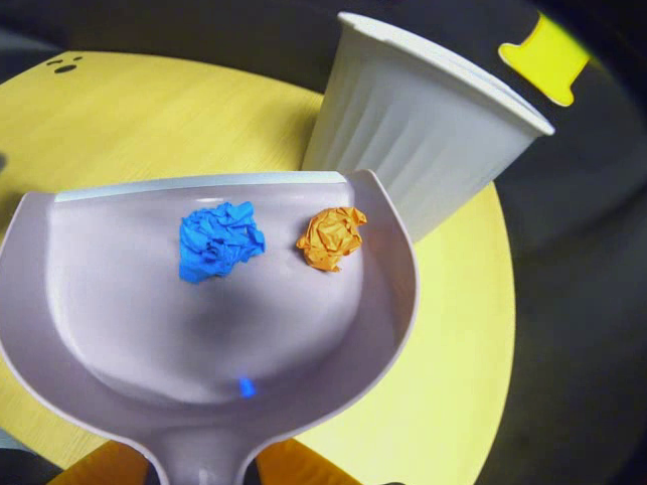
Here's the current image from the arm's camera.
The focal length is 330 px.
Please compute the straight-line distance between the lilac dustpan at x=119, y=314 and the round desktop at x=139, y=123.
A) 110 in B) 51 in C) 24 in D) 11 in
D)
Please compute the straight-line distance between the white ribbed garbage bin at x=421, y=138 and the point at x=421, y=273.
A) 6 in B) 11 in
A)
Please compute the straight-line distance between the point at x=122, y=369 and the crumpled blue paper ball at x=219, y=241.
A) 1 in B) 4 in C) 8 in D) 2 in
B)
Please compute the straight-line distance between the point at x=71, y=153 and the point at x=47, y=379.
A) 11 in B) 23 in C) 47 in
A)
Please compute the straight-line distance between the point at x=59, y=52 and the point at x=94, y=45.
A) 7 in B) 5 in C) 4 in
C)
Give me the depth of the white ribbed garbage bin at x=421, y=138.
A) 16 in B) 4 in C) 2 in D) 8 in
D)
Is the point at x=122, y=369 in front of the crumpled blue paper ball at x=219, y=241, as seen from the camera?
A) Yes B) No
A)
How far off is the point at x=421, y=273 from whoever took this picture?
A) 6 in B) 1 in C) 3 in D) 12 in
D)
